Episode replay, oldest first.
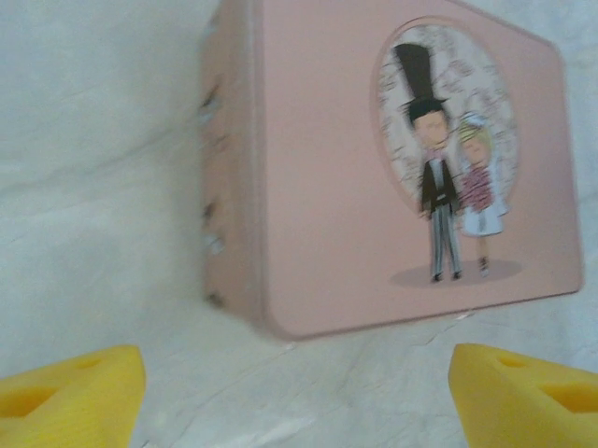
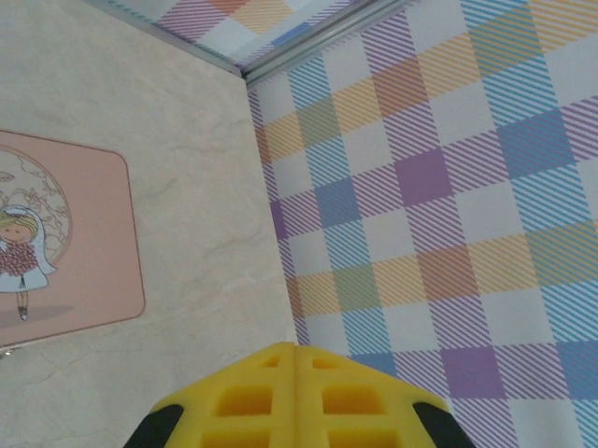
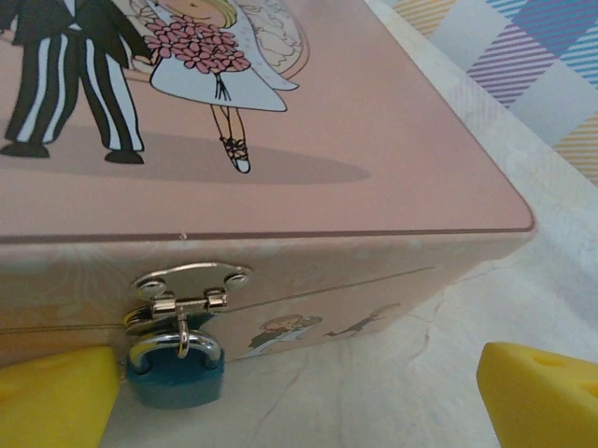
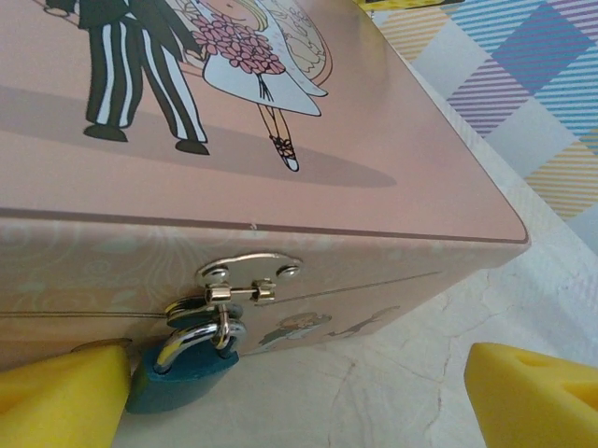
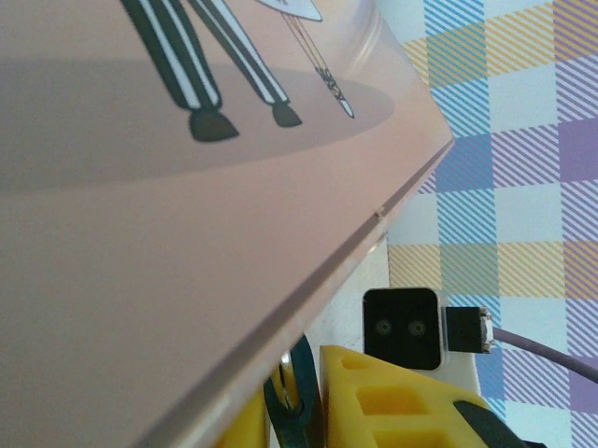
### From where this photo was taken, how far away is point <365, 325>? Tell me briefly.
Point <365, 325> appears at a camera distance of 201 millimeters.

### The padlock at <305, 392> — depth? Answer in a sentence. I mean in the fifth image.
From the lens, the padlock at <305, 392> is about 73 millimeters away.

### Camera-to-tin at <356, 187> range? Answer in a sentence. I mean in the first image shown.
The distance from the camera to the tin at <356, 187> is 161 millimeters.

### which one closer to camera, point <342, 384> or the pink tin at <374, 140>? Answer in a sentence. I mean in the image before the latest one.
Of point <342, 384> and the pink tin at <374, 140>, the lower depth value goes to the pink tin at <374, 140>.

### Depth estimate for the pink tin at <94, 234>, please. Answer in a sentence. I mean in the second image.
The pink tin at <94, 234> appears at a camera distance of 346 millimeters.

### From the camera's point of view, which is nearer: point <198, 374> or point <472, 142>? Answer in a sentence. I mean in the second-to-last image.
Looking at point <198, 374> and point <472, 142>, what sits nearer the lens is point <198, 374>.

